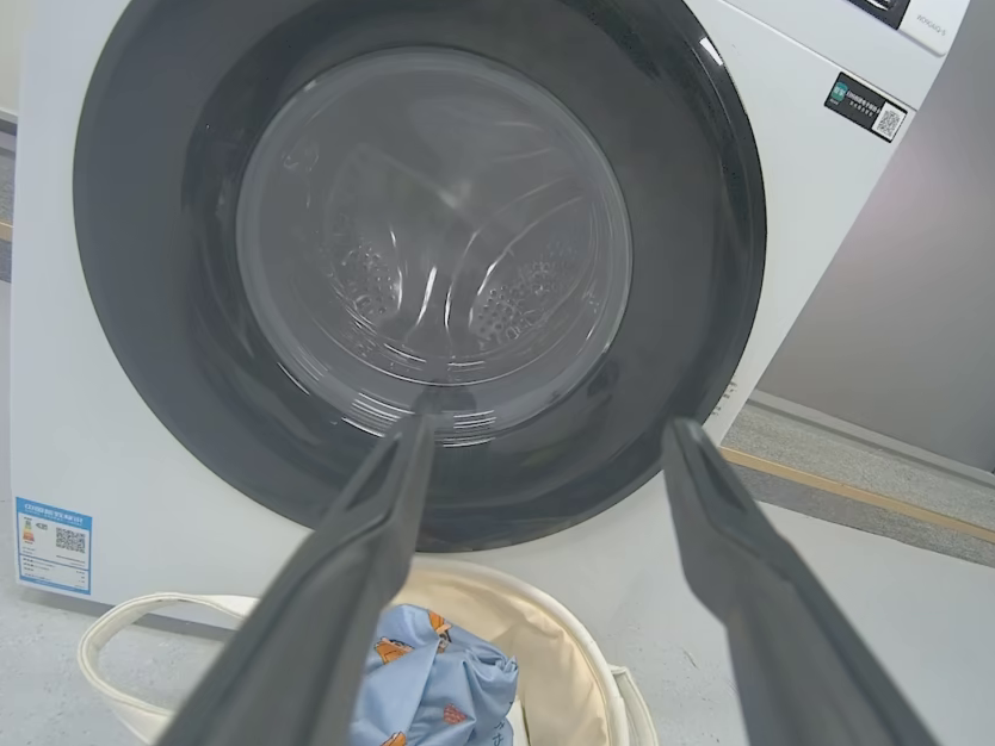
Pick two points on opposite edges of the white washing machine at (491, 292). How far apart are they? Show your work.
Actual span ≈ 62.2 cm
Opposite edges: (13, 292), (809, 292)
Apparent span = 809 - 13 = 796 px
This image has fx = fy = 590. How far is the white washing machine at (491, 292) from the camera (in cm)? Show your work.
Distance = focal length · actual span / apparent span = 590 · 62.2 / 796 = 46.1 cm
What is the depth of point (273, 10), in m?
0.35
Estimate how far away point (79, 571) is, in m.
0.56
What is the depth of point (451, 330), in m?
0.51
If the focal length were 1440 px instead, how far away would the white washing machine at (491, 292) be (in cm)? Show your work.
Distance = focal length · actual span / apparent span = 1440 · 62.2 / 796 = 112.5 cm
